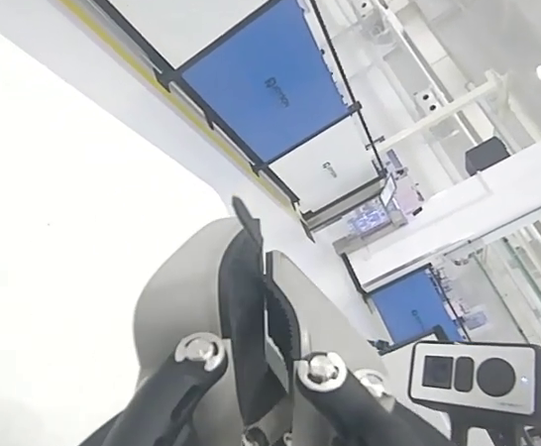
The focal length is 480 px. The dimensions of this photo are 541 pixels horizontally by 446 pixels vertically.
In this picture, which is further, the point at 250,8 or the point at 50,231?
the point at 250,8

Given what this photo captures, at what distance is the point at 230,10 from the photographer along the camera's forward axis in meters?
2.49

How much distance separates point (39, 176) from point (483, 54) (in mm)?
6514

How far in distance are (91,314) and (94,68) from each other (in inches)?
77.85

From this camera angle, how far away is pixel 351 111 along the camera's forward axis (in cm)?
351.7

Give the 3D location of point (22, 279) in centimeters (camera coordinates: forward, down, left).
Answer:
(31.5, 4.1, 17.8)

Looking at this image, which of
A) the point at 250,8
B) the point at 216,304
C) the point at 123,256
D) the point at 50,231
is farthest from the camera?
the point at 250,8

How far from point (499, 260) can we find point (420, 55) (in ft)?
9.25

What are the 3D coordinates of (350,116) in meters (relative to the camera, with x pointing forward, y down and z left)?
(3.564, -0.822, -0.621)

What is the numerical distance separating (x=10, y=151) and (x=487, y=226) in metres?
3.73

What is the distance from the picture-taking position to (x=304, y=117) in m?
3.43

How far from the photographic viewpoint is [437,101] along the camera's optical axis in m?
5.88

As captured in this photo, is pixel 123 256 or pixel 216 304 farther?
pixel 123 256

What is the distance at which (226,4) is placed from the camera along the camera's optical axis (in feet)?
8.03

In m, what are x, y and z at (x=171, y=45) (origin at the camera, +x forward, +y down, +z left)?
(2.546, -0.985, 0.550)

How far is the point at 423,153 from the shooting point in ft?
19.08

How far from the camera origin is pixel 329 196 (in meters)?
4.49

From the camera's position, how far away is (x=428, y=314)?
12.895ft

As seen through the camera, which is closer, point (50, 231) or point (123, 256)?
point (50, 231)

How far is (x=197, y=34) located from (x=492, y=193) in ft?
8.25

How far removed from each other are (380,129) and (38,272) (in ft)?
19.34

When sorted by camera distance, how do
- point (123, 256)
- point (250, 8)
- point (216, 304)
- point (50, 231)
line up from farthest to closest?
point (250, 8)
point (123, 256)
point (50, 231)
point (216, 304)

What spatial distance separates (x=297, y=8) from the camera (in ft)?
8.64
